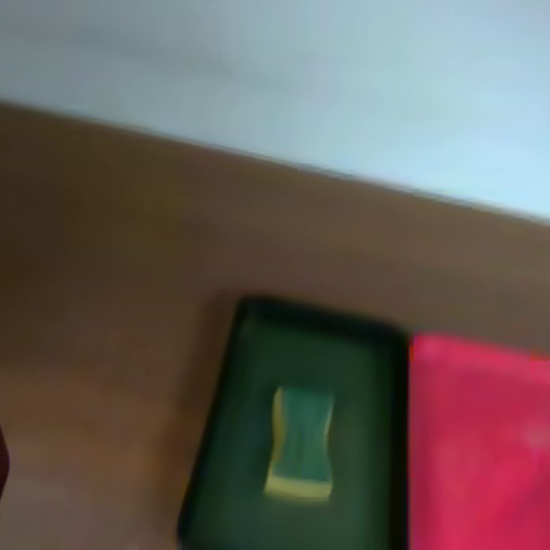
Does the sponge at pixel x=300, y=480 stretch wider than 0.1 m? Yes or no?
No
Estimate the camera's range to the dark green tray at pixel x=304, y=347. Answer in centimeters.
About 63.8 cm
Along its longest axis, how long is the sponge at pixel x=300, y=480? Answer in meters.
About 0.098 m
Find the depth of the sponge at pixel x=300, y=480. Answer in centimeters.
About 50.8 cm
